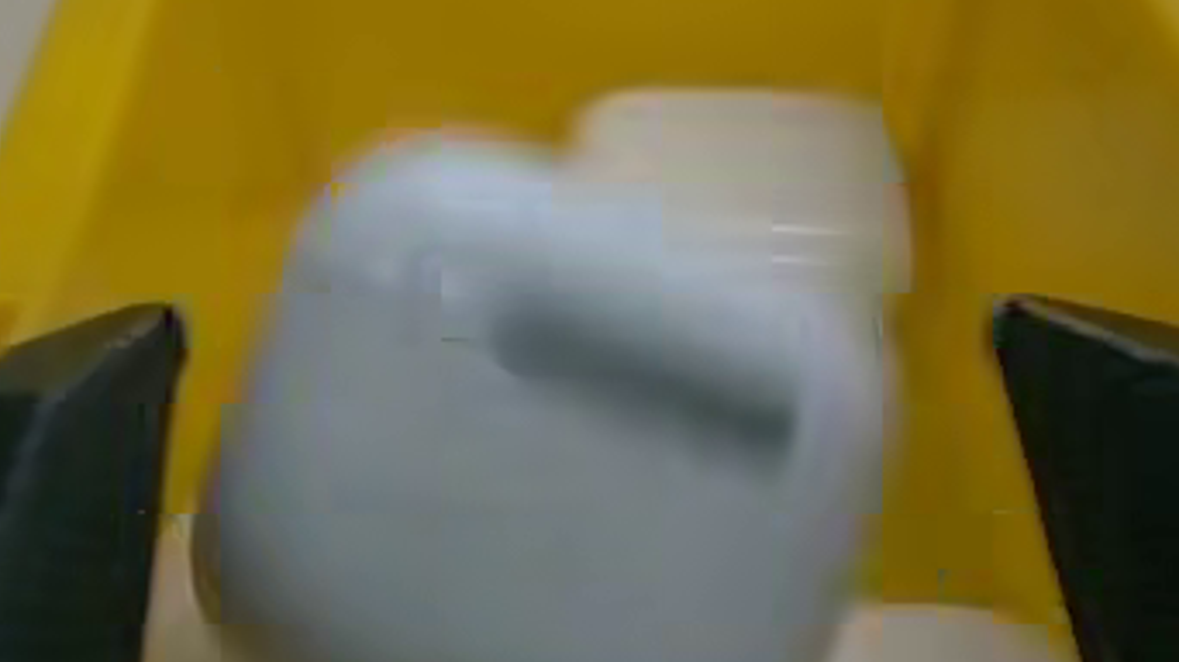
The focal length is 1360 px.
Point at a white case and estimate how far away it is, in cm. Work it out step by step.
Pixel: (546, 446)
Edges: (253, 362), (850, 577)
Apparent size = sqrt((850 - 253)^2 + (577 - 362)^2) = 635 px
Actual size: about 4.4 cm
Depth = focal length * actual size / apparent size = 1360 * 4.4 / 635 = 9.4 cm
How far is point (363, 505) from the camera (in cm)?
8.9
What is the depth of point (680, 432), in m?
0.09
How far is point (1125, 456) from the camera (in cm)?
8.0
